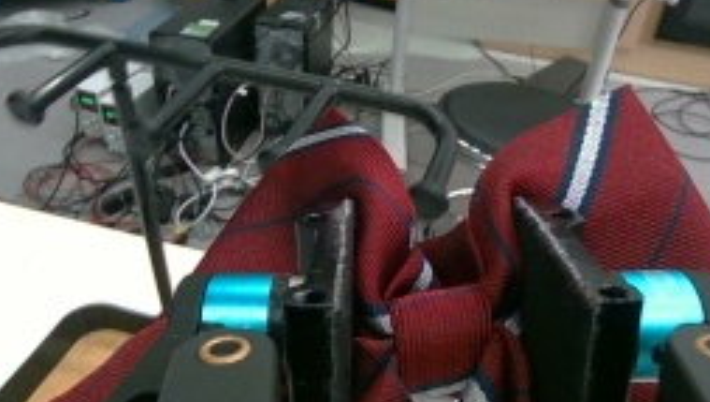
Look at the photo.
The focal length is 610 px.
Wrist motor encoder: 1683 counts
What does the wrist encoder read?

The wrist motor encoder reads 1683 counts.

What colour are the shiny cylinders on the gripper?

Bright blue

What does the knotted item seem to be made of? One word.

Fabric

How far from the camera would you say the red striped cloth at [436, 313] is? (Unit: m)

About 0.098 metres from the camera.

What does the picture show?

A gripper's two black jaws are around a knotted dark red striped cloth, with a black rack, a stool and electronic equipment with tangled cables behind it.

